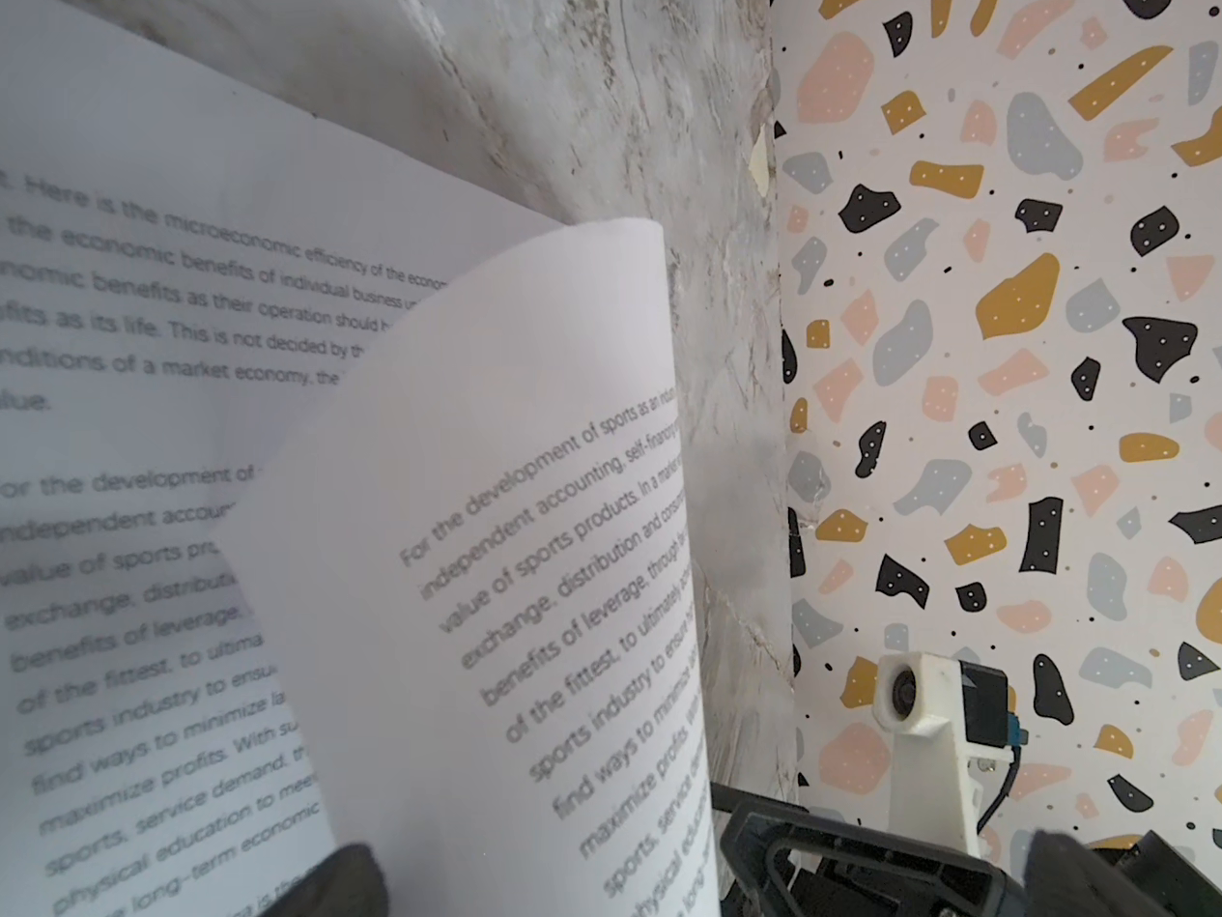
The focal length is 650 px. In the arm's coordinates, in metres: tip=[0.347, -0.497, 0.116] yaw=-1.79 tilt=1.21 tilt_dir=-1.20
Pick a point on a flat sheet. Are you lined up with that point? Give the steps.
Flat sheet: pixel (43, 355)
Where the gripper would land if lowered straight down: (264, 798)
Error right in the picture ≈ -0.040 m
Error up in the picture ≈ 0.076 m
Picture right, in the arm's axes = (cos(yaw), sin(yaw)) = (cos(-1.79), sin(-1.79)) = (-0.217, -0.976)
Picture up, in the arm's axes = (-sin(yaw), cos(yaw)) = (0.976, -0.217)
Move = error right * picture right + error up * picture up = -0.040 * (-0.217, -0.976) + 0.076 * (0.976, -0.217) = (0.083, 0.023) m
New position = tip + move = (0.347, -0.497) + (0.083, 0.023) = (0.430, -0.474) m
Length of the move = sqrt(0.083^2 + 0.023^2) = 0.086 m
Lined up (within 0.02 m)? 0.086 >= 0.02, so no
